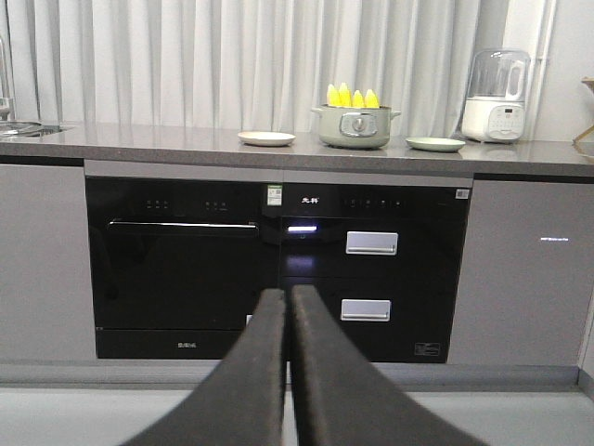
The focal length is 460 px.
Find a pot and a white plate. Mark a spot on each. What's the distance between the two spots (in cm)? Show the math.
Pot: at (354, 127), depth ~ 145.4 cm
White plate: at (256, 138), depth ~ 147.5 cm
Gap in the image plane ~ 31.2 cm
Depth gap = 147.5 - 145.4 = 2.1 cm
Distance = sqrt(gap in the image plane**2 + depth gap**2) = sqrt(31.2**2 + 2.1**2) = 31.3 cm
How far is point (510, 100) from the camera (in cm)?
179.5
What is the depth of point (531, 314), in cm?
155.0
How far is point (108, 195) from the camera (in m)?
1.375
